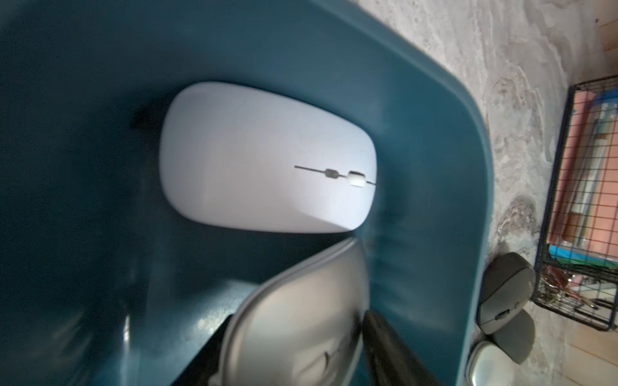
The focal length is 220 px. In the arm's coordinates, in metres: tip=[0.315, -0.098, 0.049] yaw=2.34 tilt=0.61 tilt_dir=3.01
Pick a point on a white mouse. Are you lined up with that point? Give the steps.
White mouse: pixel (265, 164)
Going straight down, the gripper lands at: (303, 319)
Offset right in the picture ≈ -0.012 m
Offset up in the picture ≈ 0.063 m
Picture right, in the arm's axes = (cos(yaw), sin(yaw)) = (cos(2.34), sin(2.34)) = (-0.696, 0.718)
Picture up, in the arm's axes = (-sin(yaw), cos(yaw)) = (-0.718, -0.696)
Move = offset right · picture right + offset up · picture up = -0.012 · (-0.696, 0.718) + 0.063 · (-0.718, -0.696) = (-0.037, -0.052) m
Goal = tip + move = (0.315, -0.098) + (-0.037, -0.052) = (0.278, -0.150) m
Distance to move = √((-0.037)² + (-0.052)²) = 0.064 m
Lined up (within 0.02 m)? 0.064 ≥ 0.02, so no
